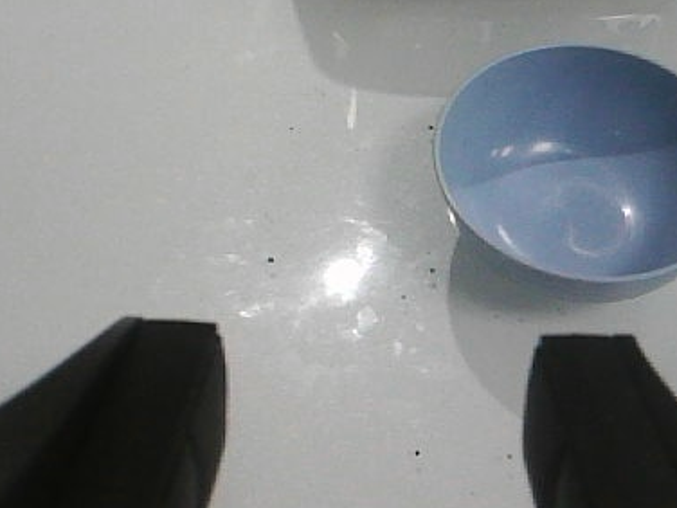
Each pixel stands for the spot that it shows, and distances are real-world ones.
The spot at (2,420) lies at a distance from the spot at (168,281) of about 13.5 in.
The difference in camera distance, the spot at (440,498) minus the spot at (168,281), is -2.6 in.
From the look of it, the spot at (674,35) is 19.4 in from the camera.
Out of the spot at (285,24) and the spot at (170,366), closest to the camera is the spot at (170,366).
